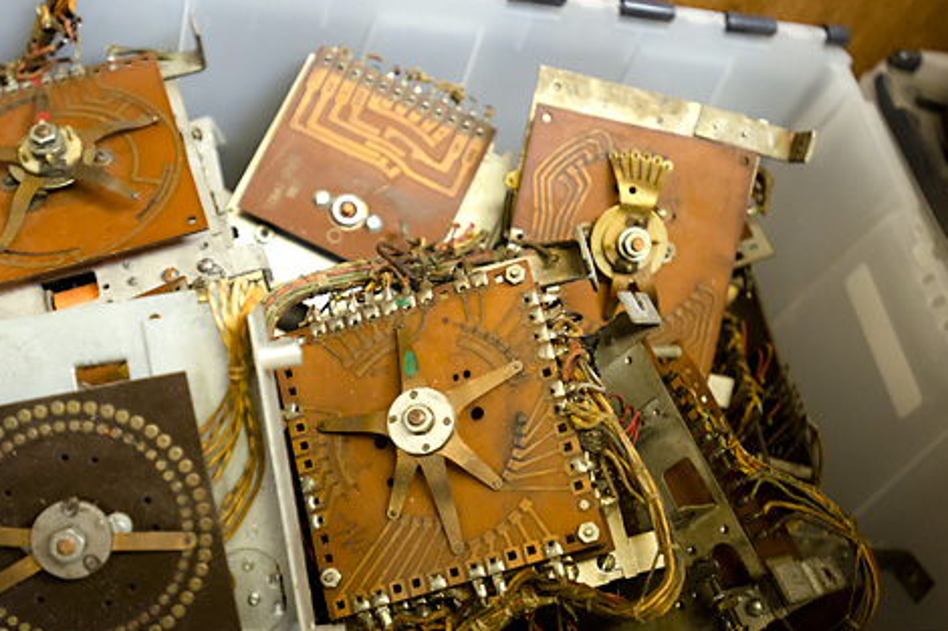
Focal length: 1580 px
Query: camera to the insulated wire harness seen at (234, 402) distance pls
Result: 25.9 inches
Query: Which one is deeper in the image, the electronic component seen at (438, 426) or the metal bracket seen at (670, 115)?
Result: the metal bracket
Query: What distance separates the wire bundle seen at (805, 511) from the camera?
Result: 28.5 inches
